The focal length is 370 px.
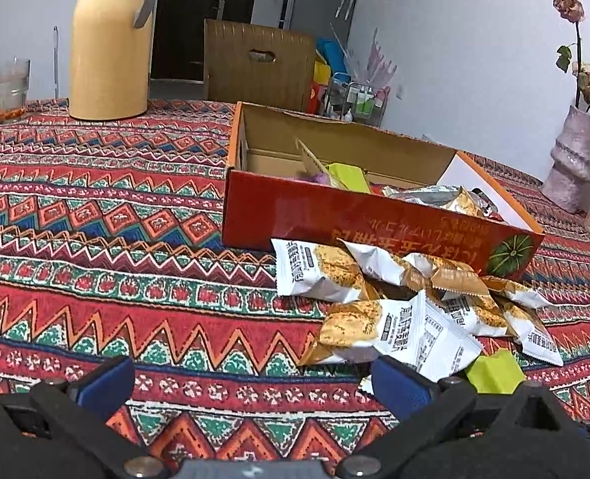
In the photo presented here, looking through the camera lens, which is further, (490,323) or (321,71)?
(321,71)

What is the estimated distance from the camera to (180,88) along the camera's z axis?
3779 millimetres

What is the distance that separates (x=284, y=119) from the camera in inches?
18.47

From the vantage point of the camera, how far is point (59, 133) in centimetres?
45.7

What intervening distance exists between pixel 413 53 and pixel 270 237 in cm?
191.2

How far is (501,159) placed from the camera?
1.15m

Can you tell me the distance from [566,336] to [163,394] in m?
0.38

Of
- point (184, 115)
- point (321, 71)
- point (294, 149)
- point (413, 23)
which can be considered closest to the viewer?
point (294, 149)

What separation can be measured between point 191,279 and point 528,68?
51.00 inches

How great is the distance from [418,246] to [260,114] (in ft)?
0.88

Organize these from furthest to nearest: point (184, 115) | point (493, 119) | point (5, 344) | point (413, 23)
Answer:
1. point (413, 23)
2. point (493, 119)
3. point (184, 115)
4. point (5, 344)

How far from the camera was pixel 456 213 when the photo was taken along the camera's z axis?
300 millimetres

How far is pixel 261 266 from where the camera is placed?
294 millimetres

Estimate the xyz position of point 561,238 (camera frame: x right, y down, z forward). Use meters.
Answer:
(0.488, -0.012, 0.549)

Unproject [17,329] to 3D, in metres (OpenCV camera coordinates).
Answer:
(-0.175, 0.055, 0.183)

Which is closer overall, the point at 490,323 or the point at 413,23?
the point at 490,323

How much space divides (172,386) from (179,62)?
192.43 inches

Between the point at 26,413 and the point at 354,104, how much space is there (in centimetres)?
217.8

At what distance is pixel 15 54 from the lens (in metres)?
1.96

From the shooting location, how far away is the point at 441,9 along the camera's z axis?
1479mm

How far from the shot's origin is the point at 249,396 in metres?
0.19

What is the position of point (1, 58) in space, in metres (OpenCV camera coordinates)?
(-2.187, -1.477, 1.936)

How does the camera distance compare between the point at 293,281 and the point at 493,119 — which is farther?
the point at 493,119
